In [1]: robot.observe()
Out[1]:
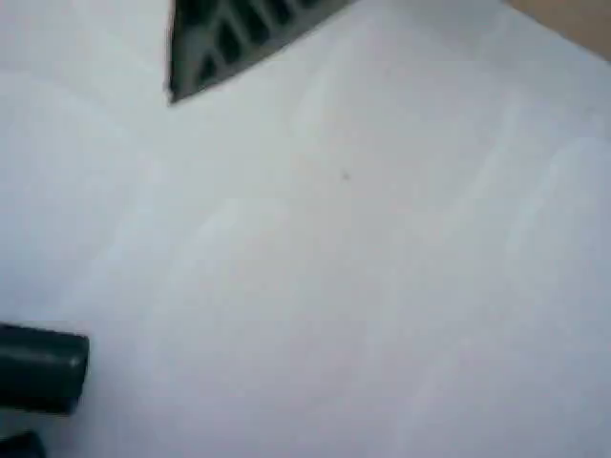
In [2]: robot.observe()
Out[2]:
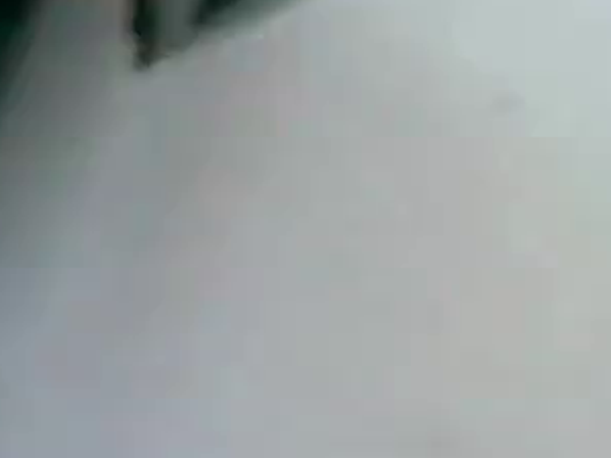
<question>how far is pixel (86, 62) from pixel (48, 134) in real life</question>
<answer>12 mm.</answer>
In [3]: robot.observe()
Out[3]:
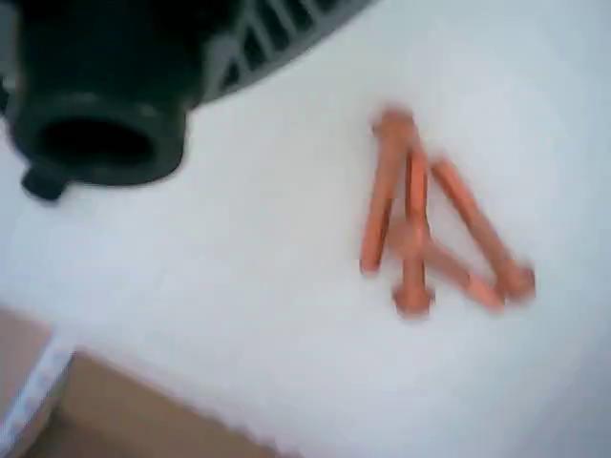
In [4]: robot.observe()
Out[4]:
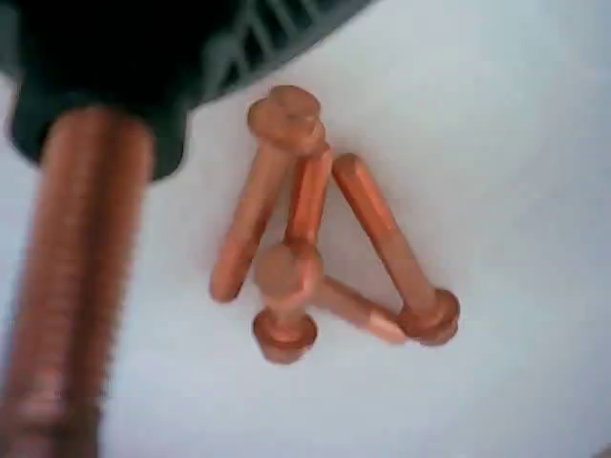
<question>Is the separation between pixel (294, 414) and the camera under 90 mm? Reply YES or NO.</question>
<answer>NO.</answer>
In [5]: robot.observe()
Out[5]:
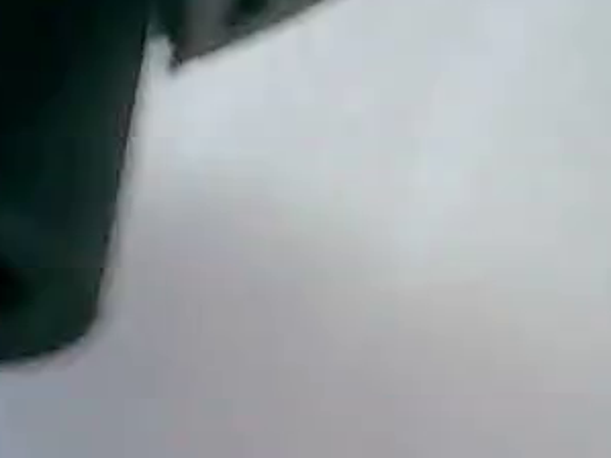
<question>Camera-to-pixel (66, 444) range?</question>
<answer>170 mm.</answer>
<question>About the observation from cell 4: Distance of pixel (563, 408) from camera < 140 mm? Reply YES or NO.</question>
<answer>NO.</answer>
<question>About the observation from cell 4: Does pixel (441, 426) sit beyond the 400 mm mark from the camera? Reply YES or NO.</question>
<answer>NO.</answer>
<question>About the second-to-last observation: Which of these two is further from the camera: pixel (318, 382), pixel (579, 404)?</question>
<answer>Pixel (579, 404).</answer>
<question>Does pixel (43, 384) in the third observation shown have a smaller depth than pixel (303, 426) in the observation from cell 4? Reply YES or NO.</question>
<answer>NO.</answer>
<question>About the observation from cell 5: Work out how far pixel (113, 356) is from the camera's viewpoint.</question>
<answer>166 mm.</answer>
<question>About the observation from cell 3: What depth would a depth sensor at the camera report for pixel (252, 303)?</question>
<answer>388 mm.</answer>
